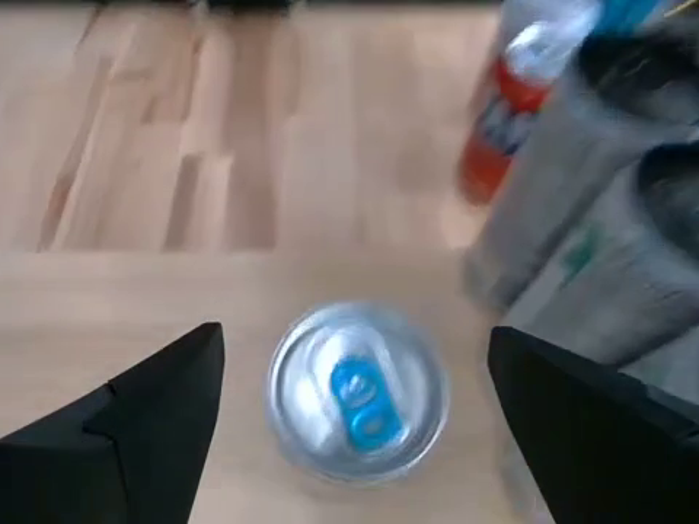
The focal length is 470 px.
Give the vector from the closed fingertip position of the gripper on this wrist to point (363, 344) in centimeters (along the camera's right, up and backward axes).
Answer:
(0.3, -3.0, -17.0)

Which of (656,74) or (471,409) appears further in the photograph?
(471,409)

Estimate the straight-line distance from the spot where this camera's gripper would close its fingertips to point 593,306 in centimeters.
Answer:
10.5

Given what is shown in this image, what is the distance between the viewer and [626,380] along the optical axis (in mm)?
79

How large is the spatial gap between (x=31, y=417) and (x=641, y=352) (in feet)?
0.97

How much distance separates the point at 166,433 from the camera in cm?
7.2

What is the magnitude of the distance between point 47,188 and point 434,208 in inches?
12.75

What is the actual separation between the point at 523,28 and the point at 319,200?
0.20m

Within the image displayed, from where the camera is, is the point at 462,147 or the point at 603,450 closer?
the point at 603,450

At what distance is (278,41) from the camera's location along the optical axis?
489mm

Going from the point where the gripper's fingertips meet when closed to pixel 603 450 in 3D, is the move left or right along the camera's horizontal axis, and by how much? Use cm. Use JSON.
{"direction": "right", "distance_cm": 3.4}

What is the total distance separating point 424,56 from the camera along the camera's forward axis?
487 mm

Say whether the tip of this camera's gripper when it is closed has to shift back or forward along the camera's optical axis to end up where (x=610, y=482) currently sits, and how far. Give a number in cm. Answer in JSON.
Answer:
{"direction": "back", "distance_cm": 3.9}

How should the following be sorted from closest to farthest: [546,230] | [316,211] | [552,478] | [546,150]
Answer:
1. [552,478]
2. [546,150]
3. [546,230]
4. [316,211]

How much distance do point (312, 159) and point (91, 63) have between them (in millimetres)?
259

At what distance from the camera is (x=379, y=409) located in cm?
26.3

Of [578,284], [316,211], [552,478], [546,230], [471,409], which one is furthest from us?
[316,211]

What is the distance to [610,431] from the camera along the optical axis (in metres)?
0.07

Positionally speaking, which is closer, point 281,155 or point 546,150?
point 546,150

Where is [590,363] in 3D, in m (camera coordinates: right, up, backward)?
(0.043, -0.018, -0.087)

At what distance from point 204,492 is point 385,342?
0.418ft

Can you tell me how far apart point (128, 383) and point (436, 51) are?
1.633 ft

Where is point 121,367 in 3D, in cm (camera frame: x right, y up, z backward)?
(-13.4, -6.2, -26.8)

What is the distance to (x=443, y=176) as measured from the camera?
40.8 cm

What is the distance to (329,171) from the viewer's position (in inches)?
15.95

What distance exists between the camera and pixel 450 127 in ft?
1.44

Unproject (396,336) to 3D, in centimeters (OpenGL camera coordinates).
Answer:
(2.8, -4.5, -28.5)
